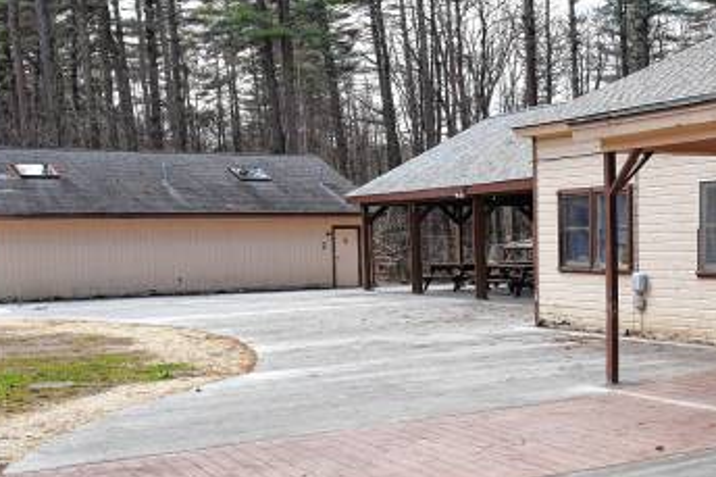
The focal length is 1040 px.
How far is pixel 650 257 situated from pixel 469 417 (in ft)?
20.1

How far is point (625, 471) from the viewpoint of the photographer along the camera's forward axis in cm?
588

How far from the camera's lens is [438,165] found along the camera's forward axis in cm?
2402

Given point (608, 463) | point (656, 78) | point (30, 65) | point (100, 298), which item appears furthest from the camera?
point (30, 65)

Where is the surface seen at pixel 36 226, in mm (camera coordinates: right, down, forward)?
(-8292, -235, 29067)

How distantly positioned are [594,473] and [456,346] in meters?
7.33

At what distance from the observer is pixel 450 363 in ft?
37.6

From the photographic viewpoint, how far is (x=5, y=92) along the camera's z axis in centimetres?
4170

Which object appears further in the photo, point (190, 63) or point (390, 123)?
point (190, 63)

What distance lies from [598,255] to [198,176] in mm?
20020

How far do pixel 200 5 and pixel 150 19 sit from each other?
6.23ft

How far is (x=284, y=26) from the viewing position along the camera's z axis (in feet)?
119

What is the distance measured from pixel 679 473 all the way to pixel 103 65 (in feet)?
129

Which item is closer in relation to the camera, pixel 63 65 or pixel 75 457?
pixel 75 457

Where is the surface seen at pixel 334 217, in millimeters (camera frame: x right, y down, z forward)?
(-672, -606, 32699)

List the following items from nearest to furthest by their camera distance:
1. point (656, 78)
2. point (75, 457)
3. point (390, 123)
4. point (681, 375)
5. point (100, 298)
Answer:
point (75, 457) < point (681, 375) < point (656, 78) < point (100, 298) < point (390, 123)

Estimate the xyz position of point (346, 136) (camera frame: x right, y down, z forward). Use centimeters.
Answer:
(-38, -432, 4599)

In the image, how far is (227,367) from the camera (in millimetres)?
12197

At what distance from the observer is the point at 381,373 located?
10.9m

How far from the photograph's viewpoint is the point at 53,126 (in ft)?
125

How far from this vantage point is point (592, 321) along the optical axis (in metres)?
14.4

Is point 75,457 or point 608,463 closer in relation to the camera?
point 608,463

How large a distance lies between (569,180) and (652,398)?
23.3 feet
